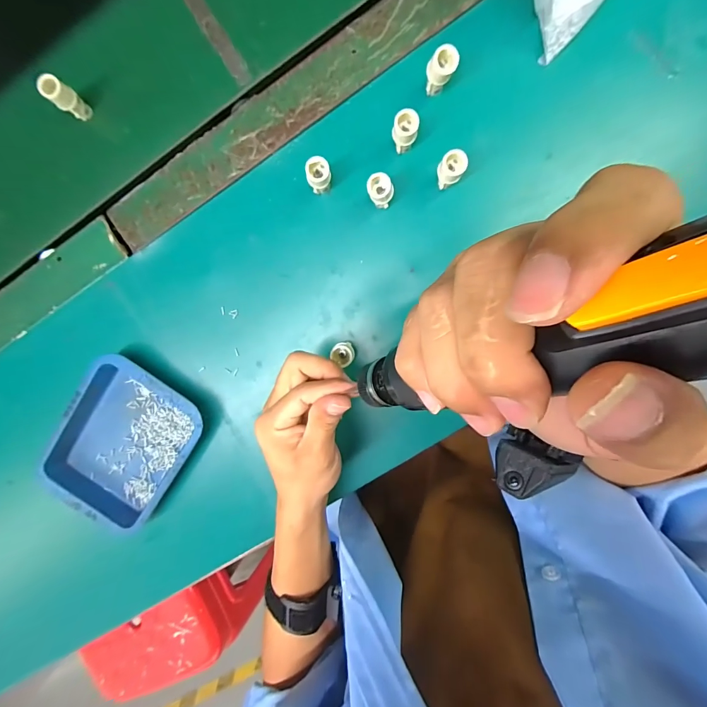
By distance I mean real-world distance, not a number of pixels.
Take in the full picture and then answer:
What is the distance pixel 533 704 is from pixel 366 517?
20.8cm

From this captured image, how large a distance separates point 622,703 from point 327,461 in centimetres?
19.1

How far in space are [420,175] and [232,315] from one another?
0.710 feet

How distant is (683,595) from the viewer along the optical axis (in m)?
0.19

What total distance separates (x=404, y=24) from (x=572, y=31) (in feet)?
0.44

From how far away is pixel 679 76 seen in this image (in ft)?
0.99

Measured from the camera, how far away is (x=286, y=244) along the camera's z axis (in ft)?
1.12

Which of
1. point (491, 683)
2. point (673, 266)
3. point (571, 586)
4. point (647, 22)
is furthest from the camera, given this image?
point (647, 22)

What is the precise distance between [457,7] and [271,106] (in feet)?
0.58

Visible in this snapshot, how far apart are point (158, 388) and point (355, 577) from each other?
0.771ft

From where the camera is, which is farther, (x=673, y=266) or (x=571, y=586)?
(x=571, y=586)

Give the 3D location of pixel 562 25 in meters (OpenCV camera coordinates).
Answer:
(0.167, -0.261, 0.291)

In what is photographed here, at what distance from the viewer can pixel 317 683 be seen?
0.907 ft

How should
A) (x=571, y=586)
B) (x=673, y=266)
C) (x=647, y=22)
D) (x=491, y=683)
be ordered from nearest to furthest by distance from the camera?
(x=673, y=266) < (x=491, y=683) < (x=571, y=586) < (x=647, y=22)

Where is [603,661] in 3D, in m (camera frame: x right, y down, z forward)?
(0.132, 0.162, 0.192)

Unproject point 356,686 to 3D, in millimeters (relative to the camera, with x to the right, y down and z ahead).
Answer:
(2, 198, 217)

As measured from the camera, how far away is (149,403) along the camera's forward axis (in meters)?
0.36

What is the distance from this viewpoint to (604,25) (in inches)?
11.91

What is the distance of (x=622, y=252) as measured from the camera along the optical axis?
7.0cm

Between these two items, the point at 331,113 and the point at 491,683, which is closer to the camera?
the point at 491,683

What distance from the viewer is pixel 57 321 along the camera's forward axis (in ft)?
1.22

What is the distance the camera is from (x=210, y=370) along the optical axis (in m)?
0.36

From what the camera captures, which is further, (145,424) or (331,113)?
(145,424)
